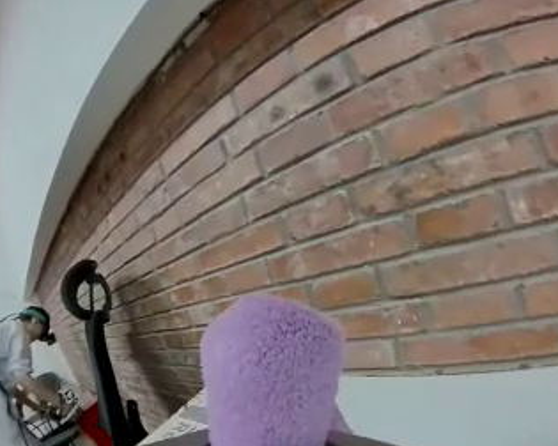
Input: How much distance separates the camera from the cloth at (268,411), in m? Format: JSON
Output: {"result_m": 0.055}
Input: Please estimate how far point (247,183) lies from the cloth at (268,411). (in m) Format: JSON
Output: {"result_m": 0.439}
Input: Say which is nearer to the lens: point (195,423) or point (247,183). Format: JSON
Output: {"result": "point (195,423)"}
Input: Is point (181,62) less than 0.2 m out from the lens? Format: JSON
Output: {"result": false}
Input: Which one is more distant from the lens: point (195,213) or point (410,87)? Format: JSON
Output: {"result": "point (195,213)"}
Input: From the camera's point of view, which is nearer: point (459,216) or point (355,312)? Format: JSON
Output: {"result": "point (459,216)"}
Input: Distance between point (195,423) and point (410,87) please
(in m) Format: JSON
Output: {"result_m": 0.574}
